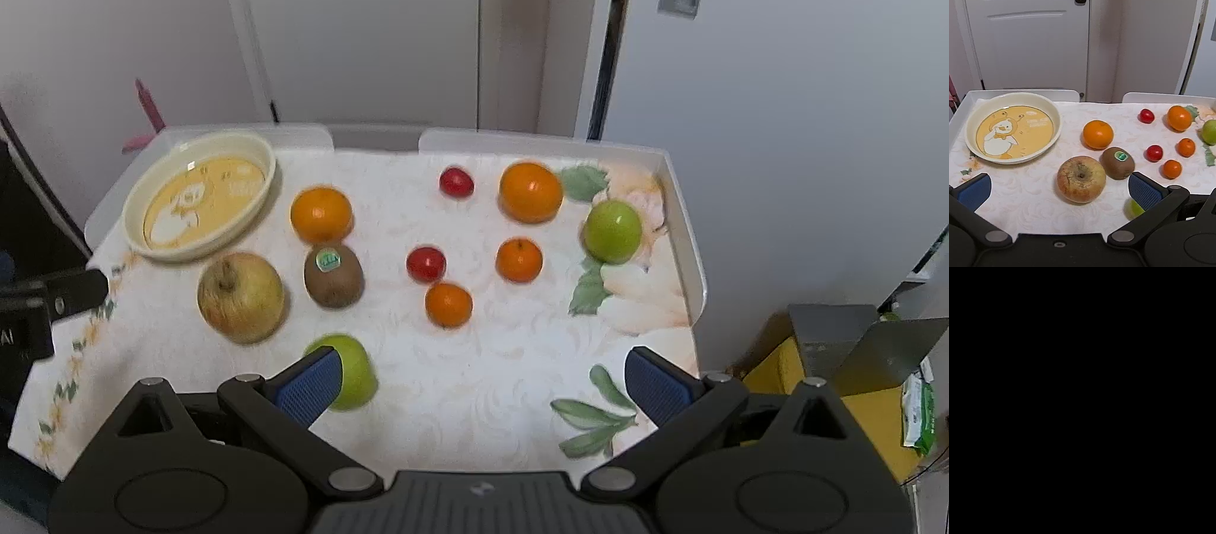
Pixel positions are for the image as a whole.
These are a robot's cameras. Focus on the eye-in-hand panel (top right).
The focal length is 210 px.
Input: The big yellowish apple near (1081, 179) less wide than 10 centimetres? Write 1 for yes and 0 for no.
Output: 1
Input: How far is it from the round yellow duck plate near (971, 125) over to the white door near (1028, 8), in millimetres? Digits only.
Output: 970
